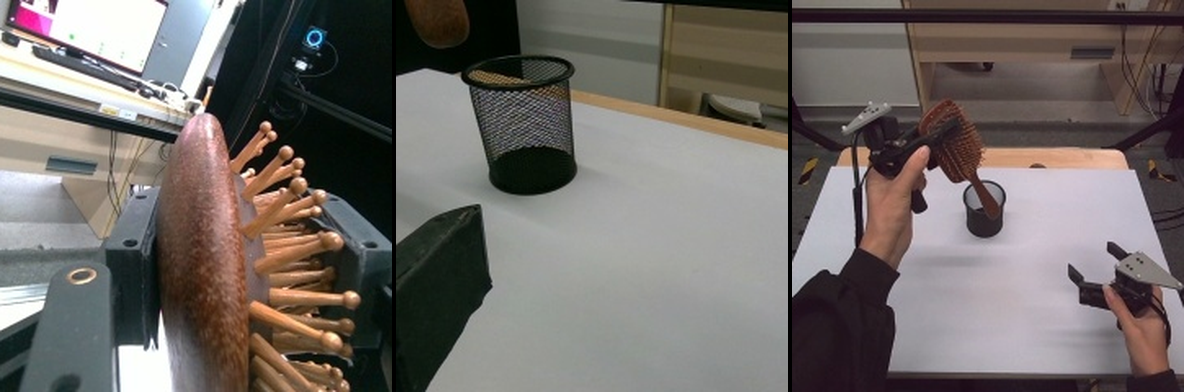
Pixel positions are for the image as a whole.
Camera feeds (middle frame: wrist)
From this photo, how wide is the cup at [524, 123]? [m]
The cup at [524, 123]: about 0.075 m.

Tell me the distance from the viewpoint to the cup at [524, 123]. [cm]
About 27.7 cm.

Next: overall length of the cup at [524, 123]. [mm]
Estimated 125 mm.

